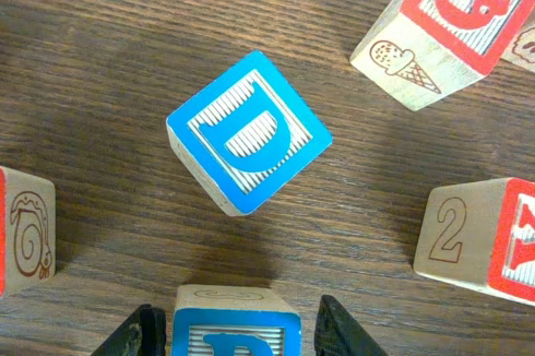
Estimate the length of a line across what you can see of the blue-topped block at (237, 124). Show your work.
Physical span ~ 3.0 cm
Edges: (207, 87), (285, 183)
Apparent span = sqrt((285 - 207)**2 + (183 - 87)**2) = 124 px
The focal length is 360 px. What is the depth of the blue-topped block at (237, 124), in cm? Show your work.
Distance from the camera = focal length * physical span / apparent span = 360 * 3.0 / 124 = 8.7 cm
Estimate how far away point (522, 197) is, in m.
0.09
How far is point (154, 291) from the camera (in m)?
0.11
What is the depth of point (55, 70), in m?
0.11
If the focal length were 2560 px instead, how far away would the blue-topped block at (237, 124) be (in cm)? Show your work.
Distance from the camera = focal length * physical span / apparent span = 2560 * 3.0 / 124 = 61.9 cm
